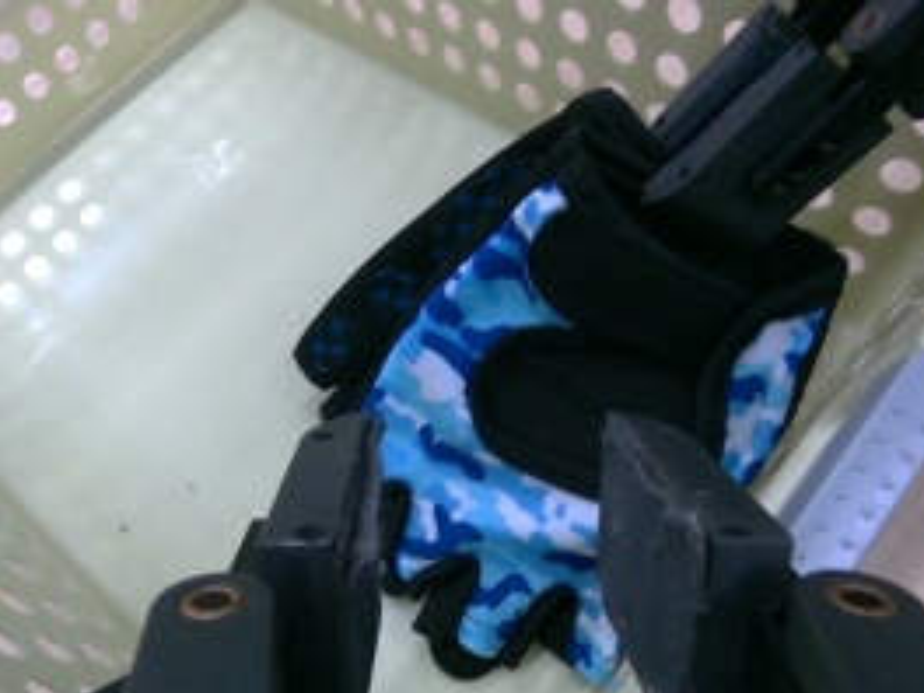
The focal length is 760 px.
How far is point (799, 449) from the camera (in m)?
0.130
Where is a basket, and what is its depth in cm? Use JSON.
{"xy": [26, 246], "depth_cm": 26.6}
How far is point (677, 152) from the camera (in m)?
0.155
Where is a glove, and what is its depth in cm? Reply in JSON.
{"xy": [537, 316], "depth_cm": 17.1}
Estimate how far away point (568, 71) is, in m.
0.222
